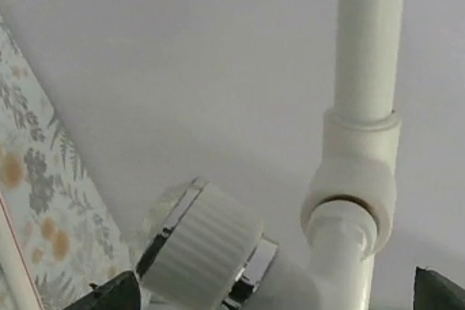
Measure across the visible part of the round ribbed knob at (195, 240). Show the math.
Actual span ~ 3.5 cm
Endpoints: (162, 296), (225, 193)
Apparent span = sqrt((225 - 162)**2 + (296 - 193)**2) = 121 px
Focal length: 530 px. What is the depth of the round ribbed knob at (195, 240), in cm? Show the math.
Depth = focal length * actual span / apparent span = 530 * 3.5 / 121 = 15.3 cm
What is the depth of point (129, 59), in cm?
60.1
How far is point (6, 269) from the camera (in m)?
0.594
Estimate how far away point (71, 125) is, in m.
0.700
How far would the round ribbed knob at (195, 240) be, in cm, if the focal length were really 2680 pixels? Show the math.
Depth = focal length * actual span / apparent span = 2680 * 3.5 / 121 = 77.5 cm
